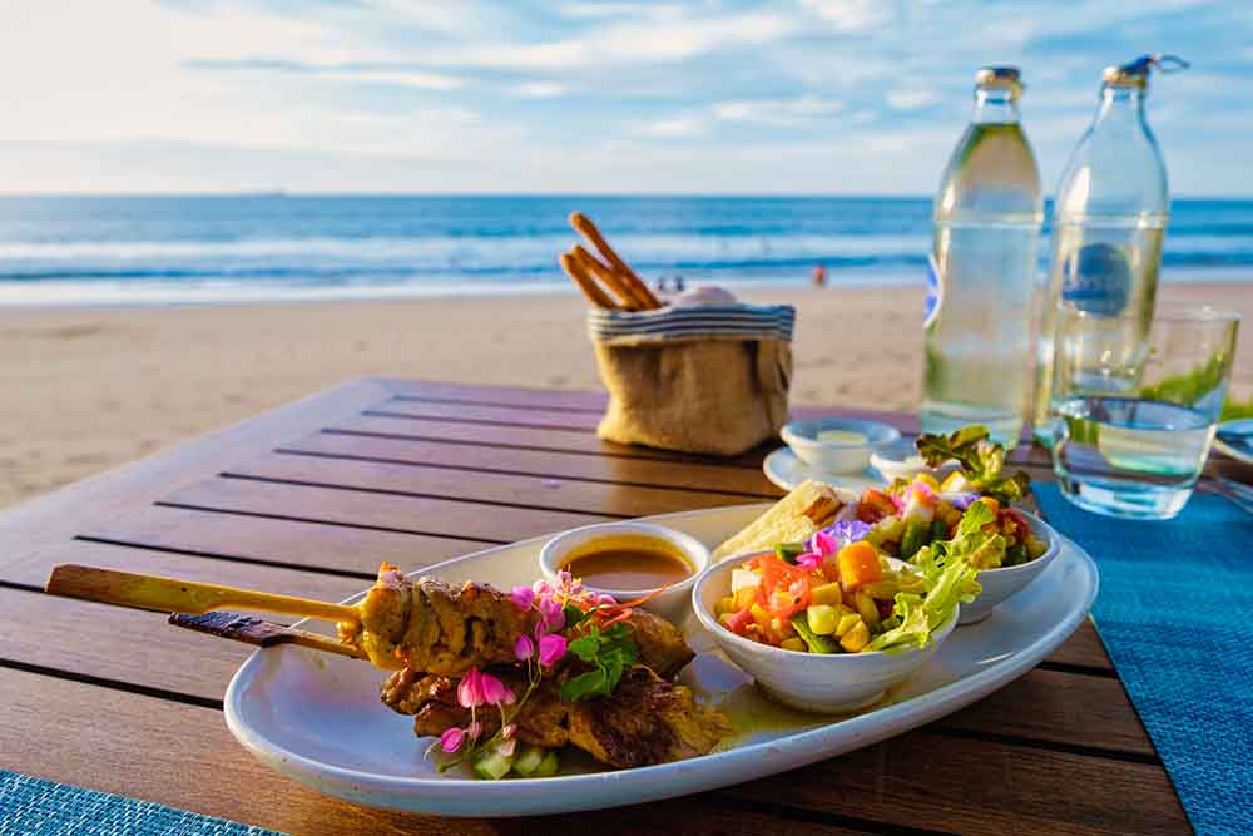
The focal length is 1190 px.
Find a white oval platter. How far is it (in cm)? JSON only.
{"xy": [395, 768], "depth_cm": 41.3}
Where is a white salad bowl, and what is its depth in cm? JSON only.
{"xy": [807, 667], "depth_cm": 42.5}
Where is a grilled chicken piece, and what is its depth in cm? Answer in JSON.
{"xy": [473, 628], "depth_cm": 42.5}
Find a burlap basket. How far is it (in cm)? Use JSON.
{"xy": [696, 375], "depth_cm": 81.0}
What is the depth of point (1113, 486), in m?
0.677
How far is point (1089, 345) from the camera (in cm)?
72.8
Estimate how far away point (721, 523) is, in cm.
64.2
